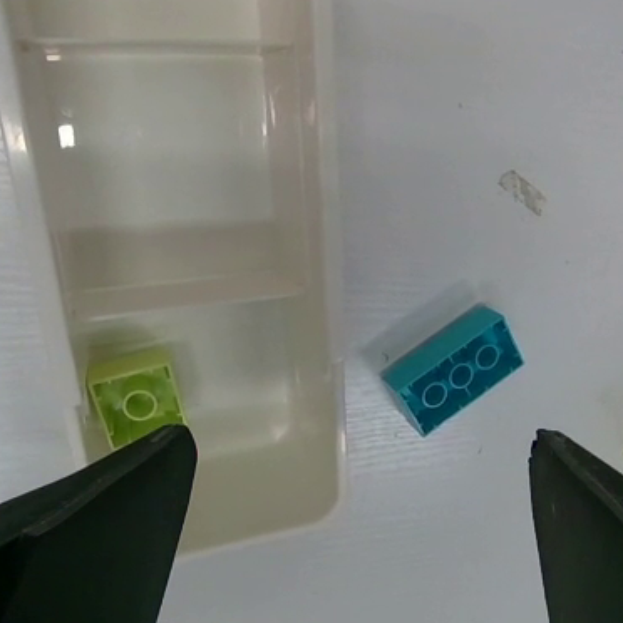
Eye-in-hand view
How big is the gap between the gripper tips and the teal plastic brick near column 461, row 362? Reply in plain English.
Straight-line range from the fingertips to the teal plastic brick near column 461, row 362: 17.6 centimeters.

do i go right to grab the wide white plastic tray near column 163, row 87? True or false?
false

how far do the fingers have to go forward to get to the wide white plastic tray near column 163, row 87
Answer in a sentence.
The forward offset of the wide white plastic tray near column 163, row 87 from the gripper's fingertips along the gripper's axis is 15.3 centimeters.

